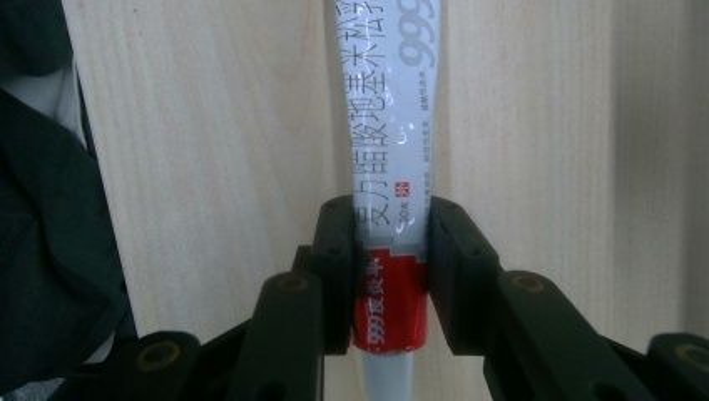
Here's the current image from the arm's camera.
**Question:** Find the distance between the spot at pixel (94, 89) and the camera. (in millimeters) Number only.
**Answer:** 109

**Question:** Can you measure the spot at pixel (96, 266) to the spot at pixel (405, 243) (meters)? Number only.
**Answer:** 0.216

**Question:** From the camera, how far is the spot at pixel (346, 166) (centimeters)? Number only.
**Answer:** 11.2

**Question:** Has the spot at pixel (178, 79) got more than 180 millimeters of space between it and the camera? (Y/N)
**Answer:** N.

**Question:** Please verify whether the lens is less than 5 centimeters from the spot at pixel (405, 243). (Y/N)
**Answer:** N.

